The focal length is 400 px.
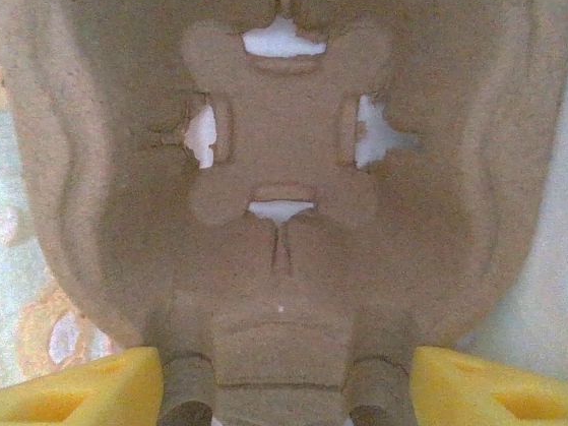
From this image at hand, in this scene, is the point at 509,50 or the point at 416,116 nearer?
the point at 509,50

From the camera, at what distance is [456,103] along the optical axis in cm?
8.0

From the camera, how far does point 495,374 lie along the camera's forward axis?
0.242ft

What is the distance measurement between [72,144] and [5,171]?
6.7cm

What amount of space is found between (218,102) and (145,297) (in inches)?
2.22

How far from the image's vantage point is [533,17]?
6.9cm

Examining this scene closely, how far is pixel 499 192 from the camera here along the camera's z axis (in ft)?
0.255

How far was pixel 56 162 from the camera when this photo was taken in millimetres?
73

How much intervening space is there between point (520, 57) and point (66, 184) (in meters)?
0.087

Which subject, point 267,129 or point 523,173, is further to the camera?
point 267,129

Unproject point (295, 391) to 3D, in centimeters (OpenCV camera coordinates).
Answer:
(0.3, 4.0, 8.9)

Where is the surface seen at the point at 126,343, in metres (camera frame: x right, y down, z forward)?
(-0.035, 0.029, 0.087)

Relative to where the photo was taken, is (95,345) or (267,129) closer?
(267,129)

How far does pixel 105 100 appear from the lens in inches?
2.98

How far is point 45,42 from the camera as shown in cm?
6.9

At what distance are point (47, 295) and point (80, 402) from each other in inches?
3.12

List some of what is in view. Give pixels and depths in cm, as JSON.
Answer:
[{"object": "pulp cup carrier", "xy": [278, 174], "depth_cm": 11.8}]

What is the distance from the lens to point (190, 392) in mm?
91
